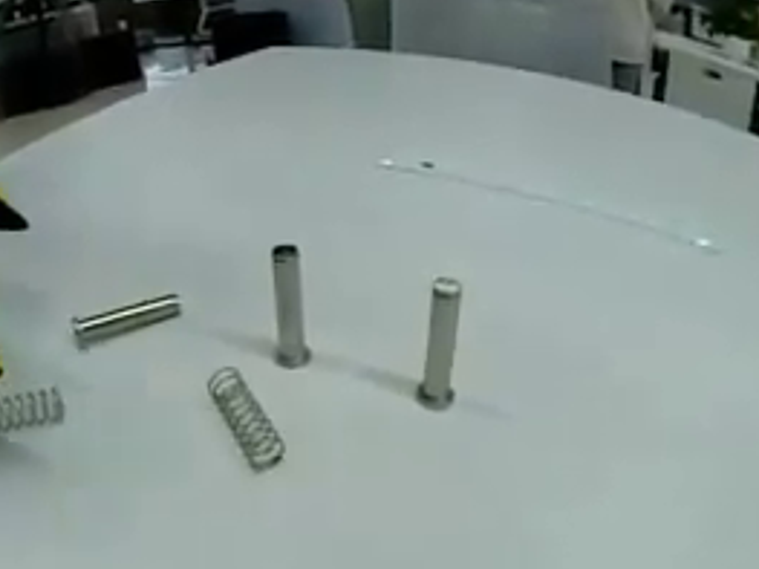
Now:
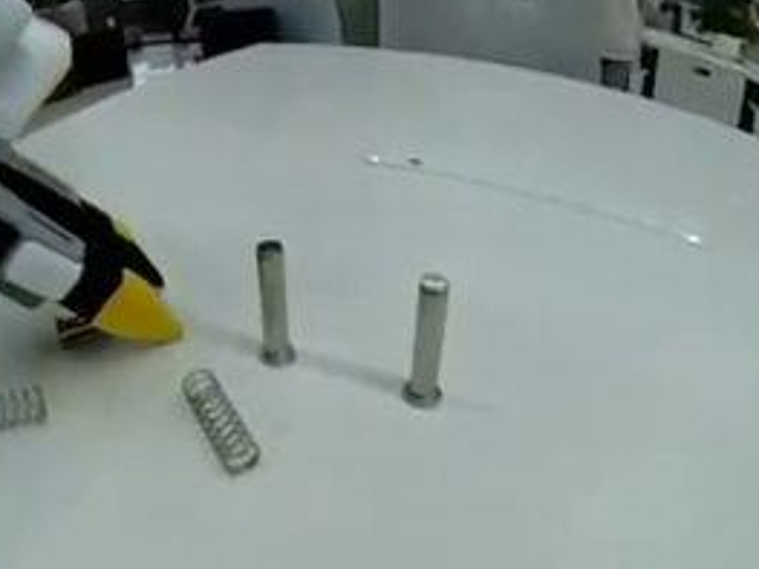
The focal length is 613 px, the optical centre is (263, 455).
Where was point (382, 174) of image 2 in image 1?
[395, 178]
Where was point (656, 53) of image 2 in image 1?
[667, 56]
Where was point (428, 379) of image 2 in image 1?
[441, 381]
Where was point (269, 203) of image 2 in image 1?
[285, 207]
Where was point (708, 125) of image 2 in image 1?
[720, 129]
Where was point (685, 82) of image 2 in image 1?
[696, 85]
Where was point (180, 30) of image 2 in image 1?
[192, 33]
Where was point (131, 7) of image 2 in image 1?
[143, 9]
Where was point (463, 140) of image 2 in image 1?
[475, 144]
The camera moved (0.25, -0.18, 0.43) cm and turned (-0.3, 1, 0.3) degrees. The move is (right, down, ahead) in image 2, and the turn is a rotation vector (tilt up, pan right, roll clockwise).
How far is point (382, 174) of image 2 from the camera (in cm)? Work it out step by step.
Same point in image 1: (395, 178)
Lens distortion: too large to triangulate
Estimated depth ~ 44.8 cm
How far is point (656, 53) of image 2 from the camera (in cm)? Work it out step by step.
Same point in image 1: (667, 56)
Lens distortion: too large to triangulate
Estimated depth ~ 183.1 cm
